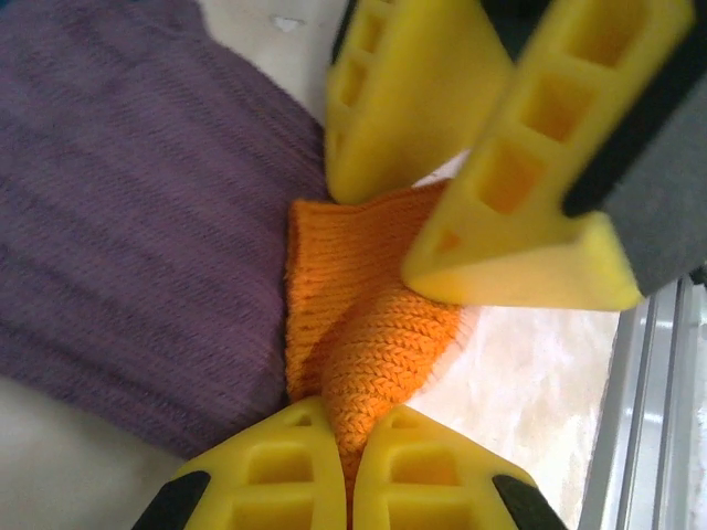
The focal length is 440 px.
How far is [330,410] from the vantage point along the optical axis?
79 millimetres

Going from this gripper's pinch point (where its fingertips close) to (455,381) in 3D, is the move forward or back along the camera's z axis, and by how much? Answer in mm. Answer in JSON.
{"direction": "forward", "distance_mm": 46}

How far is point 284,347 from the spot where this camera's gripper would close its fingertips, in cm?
2.3

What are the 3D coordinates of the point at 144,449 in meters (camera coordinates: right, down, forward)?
(-0.040, 0.036, 0.085)

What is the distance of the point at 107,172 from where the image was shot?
0.284 ft

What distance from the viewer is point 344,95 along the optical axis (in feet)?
0.361

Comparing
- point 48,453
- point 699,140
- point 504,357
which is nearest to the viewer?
point 699,140

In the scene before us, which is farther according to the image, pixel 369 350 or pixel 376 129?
pixel 376 129

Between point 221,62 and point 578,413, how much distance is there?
18.1cm

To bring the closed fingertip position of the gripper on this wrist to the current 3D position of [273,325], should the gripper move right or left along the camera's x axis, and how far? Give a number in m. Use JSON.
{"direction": "left", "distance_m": 0.017}

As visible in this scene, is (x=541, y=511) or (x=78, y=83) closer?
(x=541, y=511)

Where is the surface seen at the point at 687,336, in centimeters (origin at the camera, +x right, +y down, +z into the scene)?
(20.9, 4.1, 26.2)

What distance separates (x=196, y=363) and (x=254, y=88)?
7.1 cm

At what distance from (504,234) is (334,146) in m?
0.058

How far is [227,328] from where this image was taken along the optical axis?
9.1 cm

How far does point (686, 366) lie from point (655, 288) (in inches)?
9.32

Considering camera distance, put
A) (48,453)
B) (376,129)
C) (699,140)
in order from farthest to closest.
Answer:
1. (376,129)
2. (48,453)
3. (699,140)

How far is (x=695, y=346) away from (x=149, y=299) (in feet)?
1.034

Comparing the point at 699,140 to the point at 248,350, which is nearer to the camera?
the point at 699,140

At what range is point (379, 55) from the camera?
97 millimetres

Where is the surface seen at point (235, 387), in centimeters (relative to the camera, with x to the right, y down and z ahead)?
(-2.3, 2.4, 8.9)

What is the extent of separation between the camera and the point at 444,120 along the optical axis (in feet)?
0.371

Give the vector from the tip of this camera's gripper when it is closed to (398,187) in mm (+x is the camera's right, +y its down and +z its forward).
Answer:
(13, -56, 25)

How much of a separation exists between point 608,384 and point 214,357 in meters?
0.184

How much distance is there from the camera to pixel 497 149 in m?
0.069

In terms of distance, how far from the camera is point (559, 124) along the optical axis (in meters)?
0.066

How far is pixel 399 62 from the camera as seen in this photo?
0.320 feet
